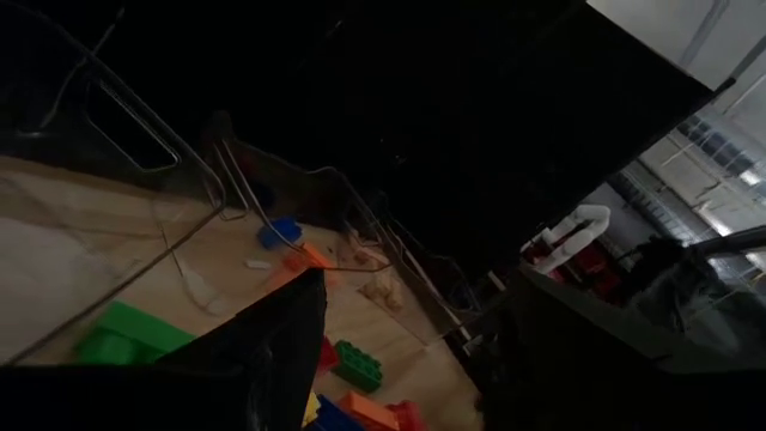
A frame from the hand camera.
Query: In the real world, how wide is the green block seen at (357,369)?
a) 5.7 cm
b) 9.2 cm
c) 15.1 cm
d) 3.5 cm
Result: d
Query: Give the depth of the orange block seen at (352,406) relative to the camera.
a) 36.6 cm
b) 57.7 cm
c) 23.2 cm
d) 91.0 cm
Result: a
